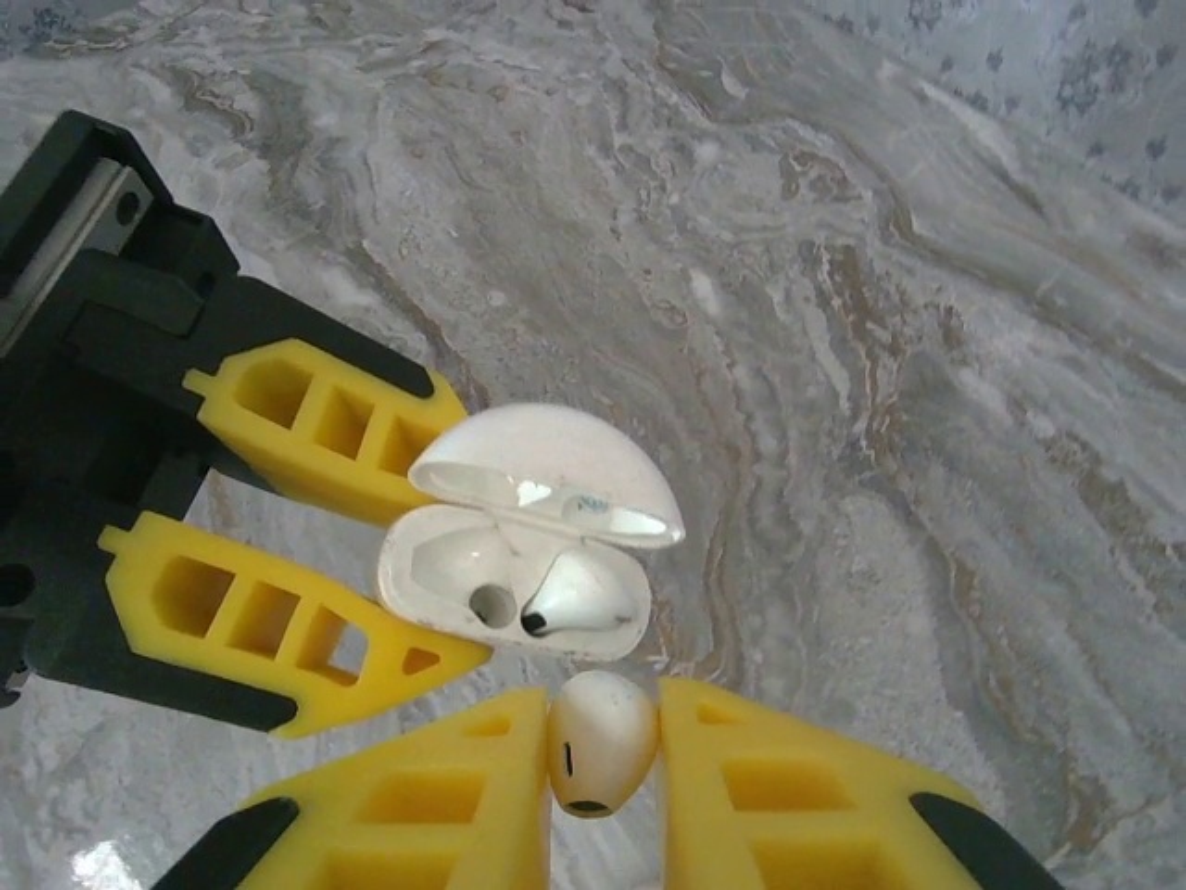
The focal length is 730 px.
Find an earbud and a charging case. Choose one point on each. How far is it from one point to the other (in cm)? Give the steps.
Earbud: pixel (603, 722), depth ~ 8.2 cm
Charging case: pixel (542, 486), depth ~ 11.3 cm
Difference across the image ~ 2.7 cm
Depth difference = 11.3 - 8.2 = 3.1 cm
Total distance = sqrt(difference across the image**2 + depth difference**2) = sqrt(2.7**2 + 3.1**2) = 4.1 cm
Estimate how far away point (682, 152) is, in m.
0.45
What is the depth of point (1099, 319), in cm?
40.7
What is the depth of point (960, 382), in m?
0.38
